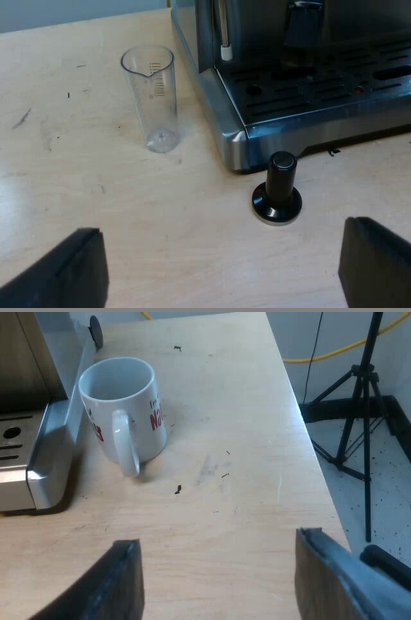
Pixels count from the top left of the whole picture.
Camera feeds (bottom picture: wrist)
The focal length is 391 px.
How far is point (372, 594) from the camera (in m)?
0.08
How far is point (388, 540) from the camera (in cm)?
120.9
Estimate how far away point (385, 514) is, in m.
1.27
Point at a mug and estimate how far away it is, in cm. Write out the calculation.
Pixel: (146, 431)
Opposite edges: (112, 358), (137, 475)
Span in the image = √((137 − 112)² + (475 − 358)²) = 120 px
True span ≈ 14.0 cm
Depth = focal length × true span / span in the image = 391 × 14.0 / 120 = 45.6 cm
